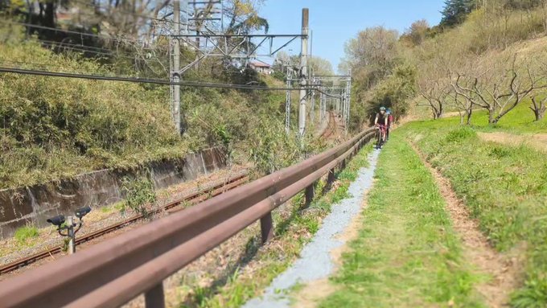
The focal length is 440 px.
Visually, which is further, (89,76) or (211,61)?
(211,61)

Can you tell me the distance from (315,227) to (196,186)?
1547cm

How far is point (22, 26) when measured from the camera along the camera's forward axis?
154 inches

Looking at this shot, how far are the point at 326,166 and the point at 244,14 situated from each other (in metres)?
32.7

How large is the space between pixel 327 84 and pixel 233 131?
151 ft

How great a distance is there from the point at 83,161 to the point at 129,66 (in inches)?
159

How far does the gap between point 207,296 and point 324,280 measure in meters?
1.01

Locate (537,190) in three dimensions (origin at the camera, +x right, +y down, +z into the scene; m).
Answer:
(3.57, 0.49, 5.96)

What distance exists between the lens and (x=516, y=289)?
10.6 feet

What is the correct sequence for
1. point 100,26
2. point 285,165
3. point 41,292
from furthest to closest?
point 285,165 > point 100,26 > point 41,292

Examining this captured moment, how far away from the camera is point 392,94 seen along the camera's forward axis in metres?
62.2

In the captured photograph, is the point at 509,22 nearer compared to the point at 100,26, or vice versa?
the point at 100,26

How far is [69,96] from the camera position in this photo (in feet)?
54.1

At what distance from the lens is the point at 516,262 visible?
366cm

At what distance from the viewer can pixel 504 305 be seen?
311 cm

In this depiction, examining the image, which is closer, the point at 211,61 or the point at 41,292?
the point at 41,292

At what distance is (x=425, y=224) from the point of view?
203 inches

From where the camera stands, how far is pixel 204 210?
11.0 feet

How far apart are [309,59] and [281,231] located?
2019 centimetres

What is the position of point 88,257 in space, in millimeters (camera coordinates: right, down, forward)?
(-962, 539, 2289)

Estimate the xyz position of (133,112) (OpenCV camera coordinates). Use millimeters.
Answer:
(-6530, -1946, 20516)

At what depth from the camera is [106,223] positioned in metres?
13.7

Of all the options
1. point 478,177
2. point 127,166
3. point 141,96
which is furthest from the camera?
point 141,96
